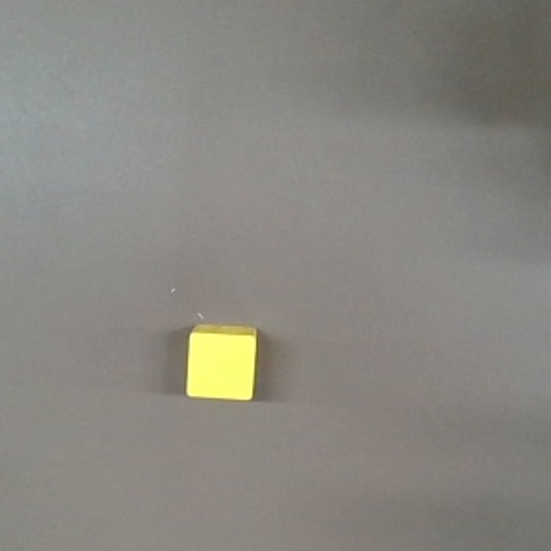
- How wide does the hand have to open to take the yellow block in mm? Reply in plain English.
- Roughly 51 mm.
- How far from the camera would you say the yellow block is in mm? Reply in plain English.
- It's 533 mm away.
